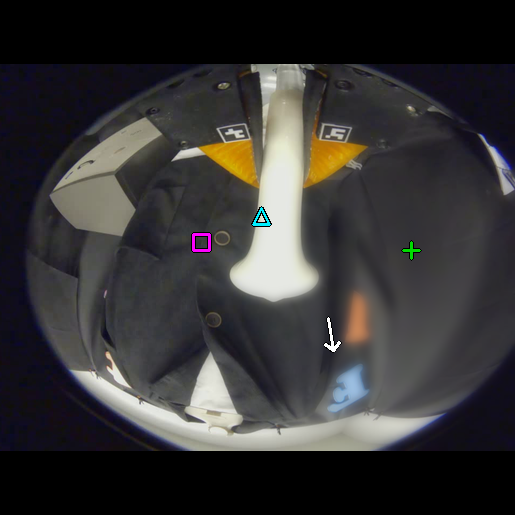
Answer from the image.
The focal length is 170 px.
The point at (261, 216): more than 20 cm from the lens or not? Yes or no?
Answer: no
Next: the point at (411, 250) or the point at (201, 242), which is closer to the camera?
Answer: The point at (201, 242), it seems.
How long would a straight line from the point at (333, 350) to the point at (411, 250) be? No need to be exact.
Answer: ~69 cm
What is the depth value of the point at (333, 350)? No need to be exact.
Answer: Its depth is about 22 cm.
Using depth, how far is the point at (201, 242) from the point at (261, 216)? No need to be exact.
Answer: I'd say 14 cm.
